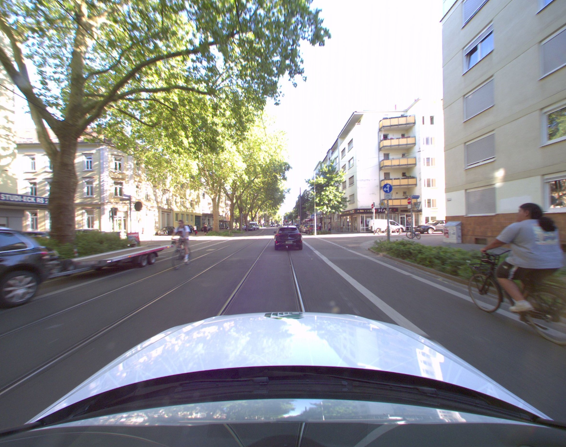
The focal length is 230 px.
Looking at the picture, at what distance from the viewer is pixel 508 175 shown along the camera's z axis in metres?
11.4

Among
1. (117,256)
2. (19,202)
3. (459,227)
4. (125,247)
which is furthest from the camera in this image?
(19,202)

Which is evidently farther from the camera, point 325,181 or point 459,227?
point 325,181

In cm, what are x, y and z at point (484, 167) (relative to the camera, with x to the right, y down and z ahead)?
(1081, -296, 1266)

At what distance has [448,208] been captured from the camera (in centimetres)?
1547

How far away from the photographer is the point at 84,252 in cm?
1046

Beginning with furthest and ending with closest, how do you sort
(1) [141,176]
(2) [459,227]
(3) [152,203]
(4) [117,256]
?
(3) [152,203] → (1) [141,176] → (2) [459,227] → (4) [117,256]

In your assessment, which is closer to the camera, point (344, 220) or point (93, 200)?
point (93, 200)

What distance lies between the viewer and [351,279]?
6651 mm

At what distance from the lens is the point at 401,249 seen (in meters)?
10.0

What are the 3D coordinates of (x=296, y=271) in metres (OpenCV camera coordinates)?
(0.44, 1.52, 7.55)

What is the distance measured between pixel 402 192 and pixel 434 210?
4698mm

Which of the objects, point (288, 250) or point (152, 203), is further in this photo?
point (152, 203)

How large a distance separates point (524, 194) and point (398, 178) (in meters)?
22.5

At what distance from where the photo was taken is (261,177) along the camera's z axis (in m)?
51.7

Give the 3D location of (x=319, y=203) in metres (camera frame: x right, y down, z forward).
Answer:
(5.09, -2.77, 32.86)

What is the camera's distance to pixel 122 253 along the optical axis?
371 inches

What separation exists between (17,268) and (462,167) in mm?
19442

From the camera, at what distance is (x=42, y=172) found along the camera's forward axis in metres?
30.5

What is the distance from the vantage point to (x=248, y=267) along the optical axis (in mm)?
8546

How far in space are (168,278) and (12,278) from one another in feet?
10.2

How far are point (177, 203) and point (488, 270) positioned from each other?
50.5m

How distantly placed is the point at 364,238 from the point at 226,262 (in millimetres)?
16693
